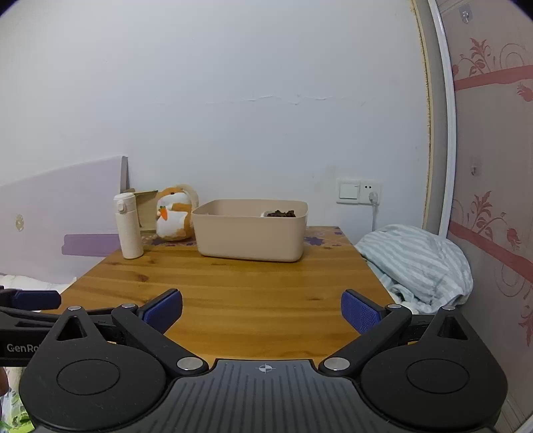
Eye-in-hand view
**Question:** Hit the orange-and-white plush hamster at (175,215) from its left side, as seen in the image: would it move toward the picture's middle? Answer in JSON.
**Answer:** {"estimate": "yes"}

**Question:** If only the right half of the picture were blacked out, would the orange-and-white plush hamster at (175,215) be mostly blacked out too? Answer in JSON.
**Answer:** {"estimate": "no"}

